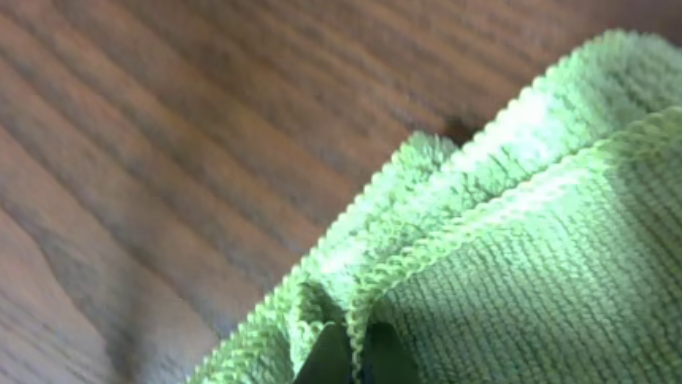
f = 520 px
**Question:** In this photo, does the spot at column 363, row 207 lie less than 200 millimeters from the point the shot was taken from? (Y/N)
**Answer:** Y

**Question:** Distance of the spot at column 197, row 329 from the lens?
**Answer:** ~125 millimeters

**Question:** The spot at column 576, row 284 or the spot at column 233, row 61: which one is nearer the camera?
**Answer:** The spot at column 576, row 284

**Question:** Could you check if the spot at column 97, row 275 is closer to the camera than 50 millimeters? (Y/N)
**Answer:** N

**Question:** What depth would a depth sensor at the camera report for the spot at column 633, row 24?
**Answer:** ~121 millimeters

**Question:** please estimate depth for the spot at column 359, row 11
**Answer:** ~130 millimeters

